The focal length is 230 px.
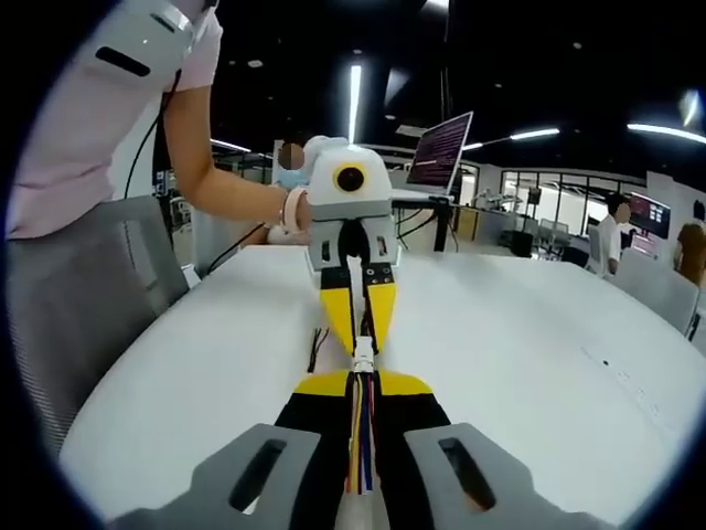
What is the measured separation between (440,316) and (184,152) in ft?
1.550

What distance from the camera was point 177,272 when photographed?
0.298m

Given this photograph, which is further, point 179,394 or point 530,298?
point 530,298

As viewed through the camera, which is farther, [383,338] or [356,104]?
[356,104]

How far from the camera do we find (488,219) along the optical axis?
456.9 cm

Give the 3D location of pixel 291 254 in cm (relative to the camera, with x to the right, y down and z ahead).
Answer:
(-15.8, -3.7, 52.6)

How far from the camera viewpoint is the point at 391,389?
92 mm

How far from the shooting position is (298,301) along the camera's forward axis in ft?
1.042

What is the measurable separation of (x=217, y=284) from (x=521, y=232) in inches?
205.90

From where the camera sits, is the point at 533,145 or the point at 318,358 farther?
the point at 533,145

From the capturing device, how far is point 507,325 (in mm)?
279

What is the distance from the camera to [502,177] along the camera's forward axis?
5317 mm

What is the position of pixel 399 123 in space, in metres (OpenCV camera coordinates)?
(0.935, -3.431, 4.608)

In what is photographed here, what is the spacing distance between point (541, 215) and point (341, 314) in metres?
6.487

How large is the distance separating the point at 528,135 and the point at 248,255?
5398mm

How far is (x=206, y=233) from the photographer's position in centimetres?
80.9

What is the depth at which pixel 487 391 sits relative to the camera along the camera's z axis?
0.562 feet

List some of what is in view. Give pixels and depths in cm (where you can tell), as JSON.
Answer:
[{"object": "grey chair", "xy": [77, 298]}, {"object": "laptop", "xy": [439, 152], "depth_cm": 60.5}]
